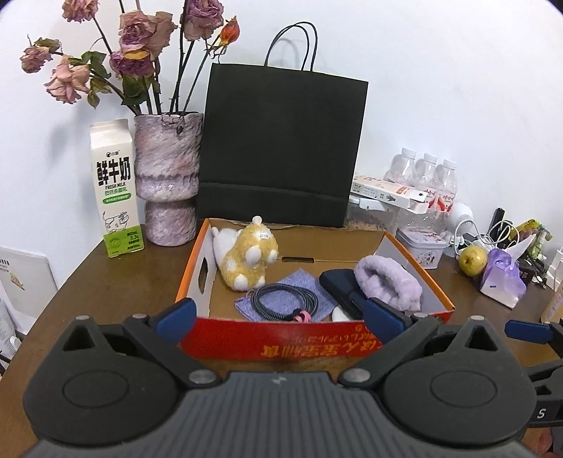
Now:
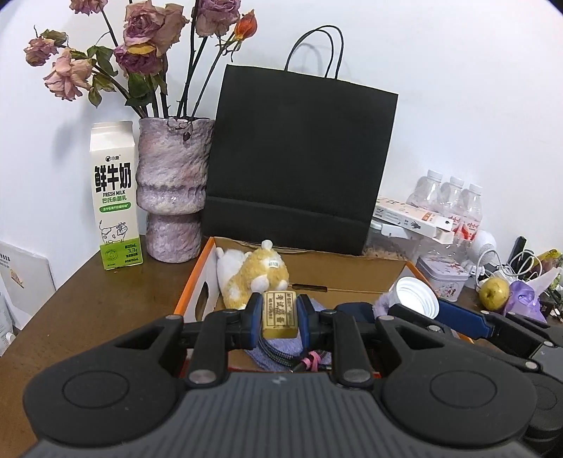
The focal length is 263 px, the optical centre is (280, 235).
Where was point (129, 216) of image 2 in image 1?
[130, 205]
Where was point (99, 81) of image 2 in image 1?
[96, 84]
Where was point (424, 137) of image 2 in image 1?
[397, 118]
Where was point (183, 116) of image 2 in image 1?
[175, 112]
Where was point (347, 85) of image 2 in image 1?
[321, 76]
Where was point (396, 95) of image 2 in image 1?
[366, 83]
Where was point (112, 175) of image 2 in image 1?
[112, 169]
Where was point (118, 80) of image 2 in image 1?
[113, 82]
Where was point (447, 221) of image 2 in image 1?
[421, 193]
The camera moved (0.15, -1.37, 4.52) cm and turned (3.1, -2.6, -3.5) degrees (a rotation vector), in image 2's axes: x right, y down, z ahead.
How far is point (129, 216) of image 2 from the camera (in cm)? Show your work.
Same point in image 1: (130, 205)
Lens distortion: too large to triangulate
Depth by eye ≈ 36.2 cm
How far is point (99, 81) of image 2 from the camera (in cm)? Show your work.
Same point in image 1: (96, 84)
Lens distortion: too large to triangulate
Depth by eye ≈ 25.8 cm
